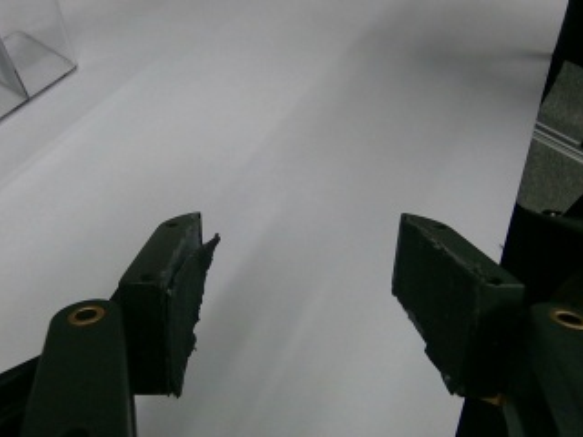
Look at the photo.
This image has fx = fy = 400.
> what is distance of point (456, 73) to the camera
Roughly 13.1 in from the viewpoint.
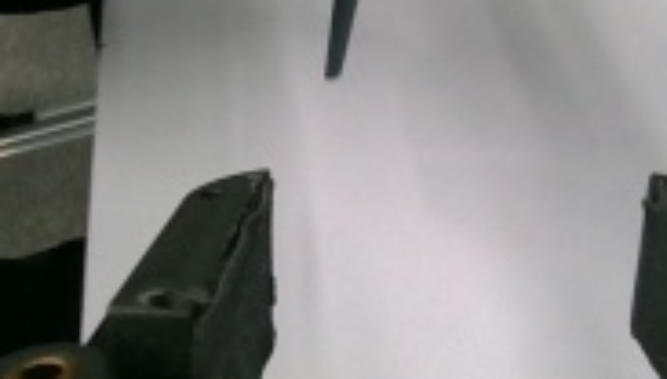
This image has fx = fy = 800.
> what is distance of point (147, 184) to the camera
Roughly 12.4 in from the viewpoint.
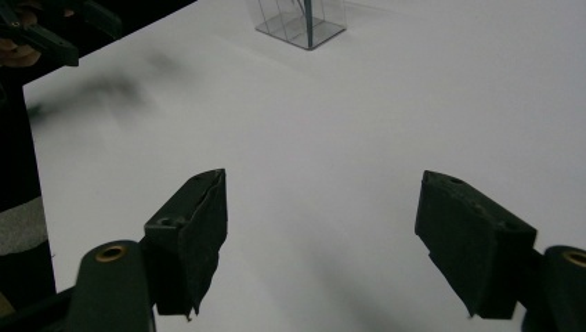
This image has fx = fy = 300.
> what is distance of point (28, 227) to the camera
Roughly 47.5 in from the viewpoint.
